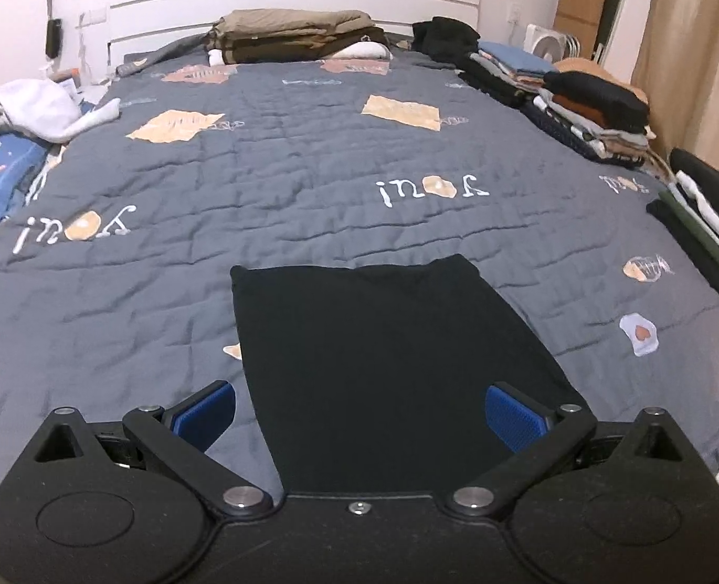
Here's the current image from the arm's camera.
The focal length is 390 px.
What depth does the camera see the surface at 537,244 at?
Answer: Around 52.2 centimeters.
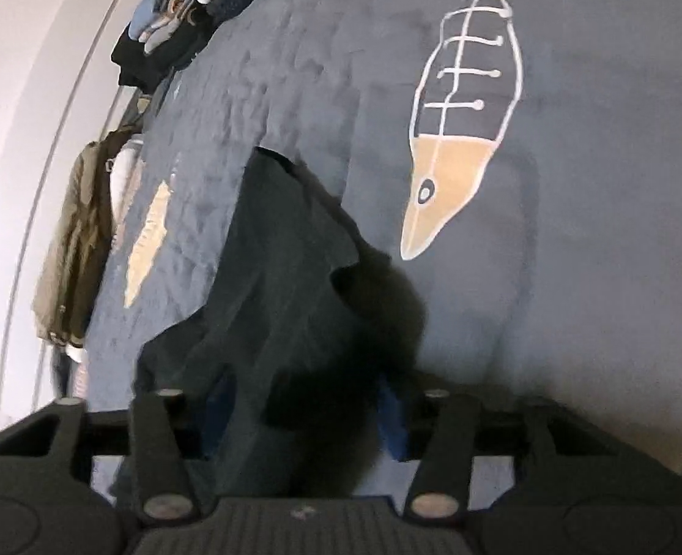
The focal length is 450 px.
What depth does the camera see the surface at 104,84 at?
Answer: Around 131.6 centimeters.
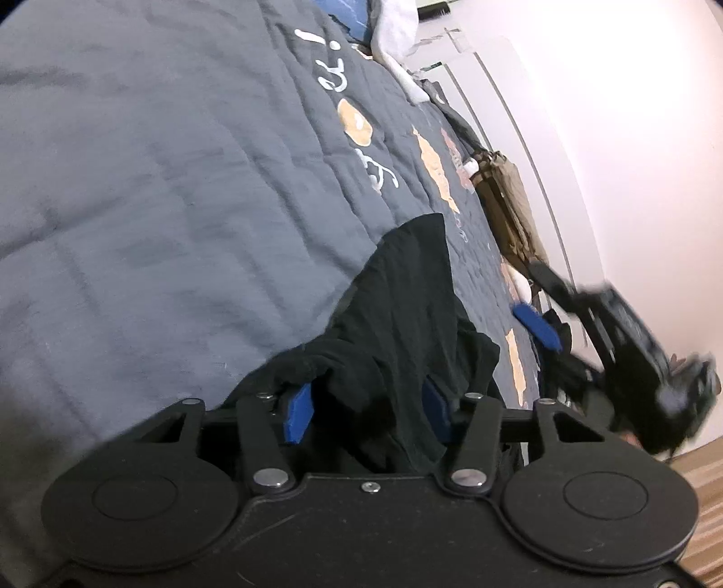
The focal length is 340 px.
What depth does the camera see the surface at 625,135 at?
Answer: Around 116.3 centimeters.
